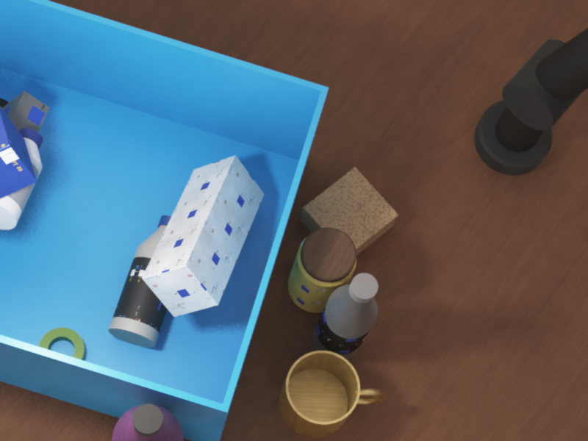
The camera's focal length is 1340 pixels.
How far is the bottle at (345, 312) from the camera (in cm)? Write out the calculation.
True size ≈ 5.8 cm
Edge pixels: (326, 303), (371, 326)
Size in pixels = sqrt((371 - 326)^2 + (326 - 303)^2) = 51 px
Distance from the camera = focal length * true size / size in pixels = 1340 * 5.8 / 51 = 152.4 cm
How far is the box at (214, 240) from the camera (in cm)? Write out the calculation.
True size ≈ 9.3 cm
Edge pixels: (170, 219), (239, 252)
Size in pixels = sqrt((239 - 170)^2 + (252 - 219)^2) = 76 px
Distance from the camera = focal length * true size / size in pixels = 1340 * 9.3 / 76 = 164.0 cm
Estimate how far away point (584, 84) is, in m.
1.534
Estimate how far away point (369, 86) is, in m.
1.810
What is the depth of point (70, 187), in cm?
171.5
